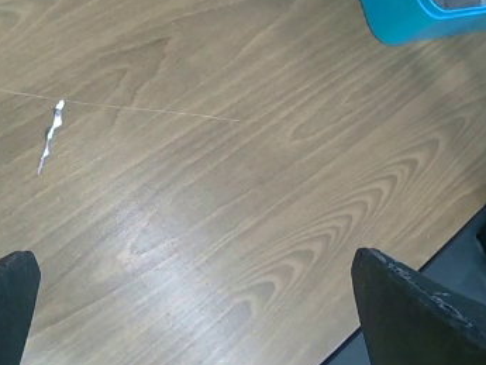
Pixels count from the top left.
(1) Would a small rightward shift of the gripper, as seen by the wrist camera, take it away from or toward the small white scrap at pixel column 58, row 109?
Solution: away from
(2) Assuming grippers parked at each side edge of the image and the closer one picks things up, will the left gripper pick up the small white scrap at pixel column 58, row 109?
Solution: yes
(3) Which way should the camera turn, right or left, for the teal box at pixel column 402, row 13 to still be visible after whatever is at the centre of the current view has left the frame?
Solution: right
